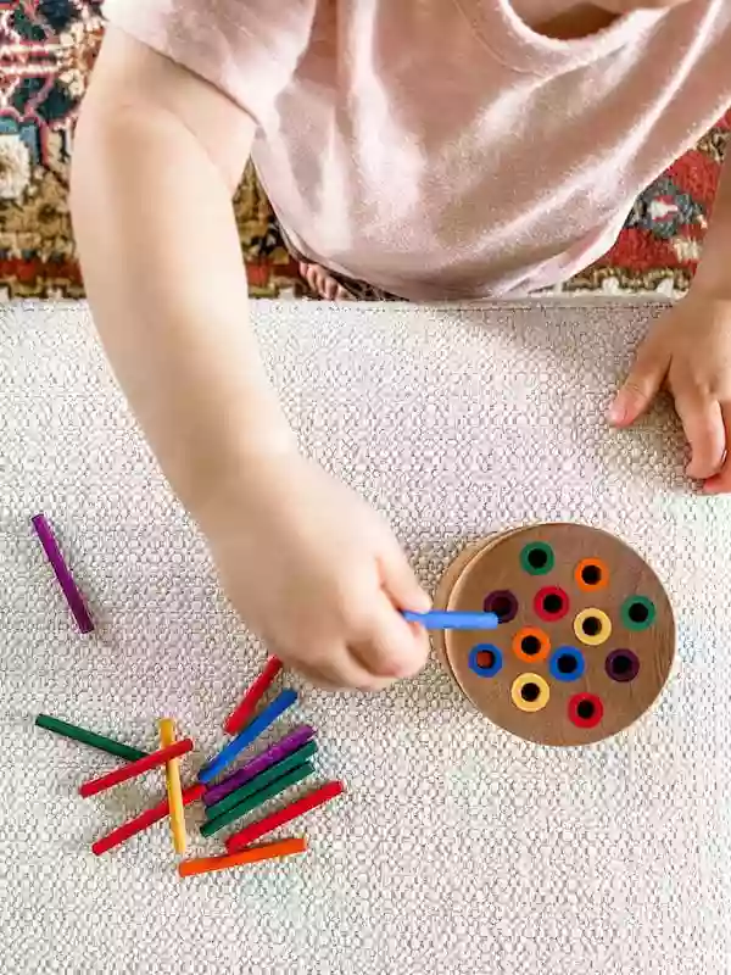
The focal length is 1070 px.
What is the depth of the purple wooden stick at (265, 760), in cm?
44.8
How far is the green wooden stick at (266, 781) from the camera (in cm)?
44.5
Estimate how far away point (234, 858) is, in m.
0.441
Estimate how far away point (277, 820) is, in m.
0.445
